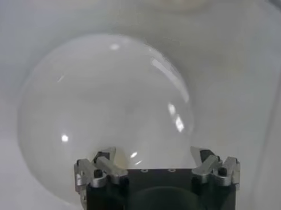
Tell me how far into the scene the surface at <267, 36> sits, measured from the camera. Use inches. In this image, the depth of the surface at <267, 36> is roughly 14.7 in.
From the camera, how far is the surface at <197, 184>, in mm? The range from the camera to the surface at <197, 184> is 146 mm.
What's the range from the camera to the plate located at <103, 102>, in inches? Relative to the camera, the plate located at <103, 102> sits at a depth of 13.7 in.
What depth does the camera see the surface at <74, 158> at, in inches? The surface at <74, 158> lies at roughly 13.7 in from the camera.
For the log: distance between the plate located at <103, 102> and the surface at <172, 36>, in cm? Between the plate located at <103, 102> and the surface at <172, 36>, the distance is 17.9 cm.
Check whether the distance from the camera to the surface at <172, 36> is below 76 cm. Yes.
